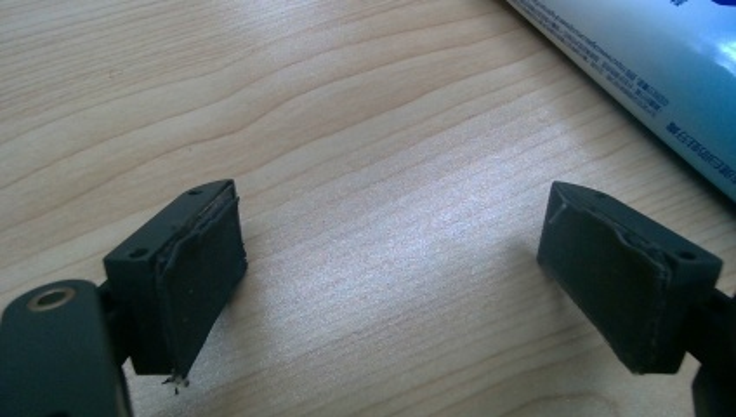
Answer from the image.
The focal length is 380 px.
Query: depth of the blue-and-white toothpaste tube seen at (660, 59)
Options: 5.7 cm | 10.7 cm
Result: 10.7 cm
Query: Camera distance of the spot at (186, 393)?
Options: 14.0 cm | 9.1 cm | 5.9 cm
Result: 9.1 cm
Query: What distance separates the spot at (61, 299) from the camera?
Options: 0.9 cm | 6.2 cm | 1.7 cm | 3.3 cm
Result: 6.2 cm
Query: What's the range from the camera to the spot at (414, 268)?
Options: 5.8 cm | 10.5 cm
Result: 10.5 cm
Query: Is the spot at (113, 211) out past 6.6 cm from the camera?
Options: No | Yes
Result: Yes
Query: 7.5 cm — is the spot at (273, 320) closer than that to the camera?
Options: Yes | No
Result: No
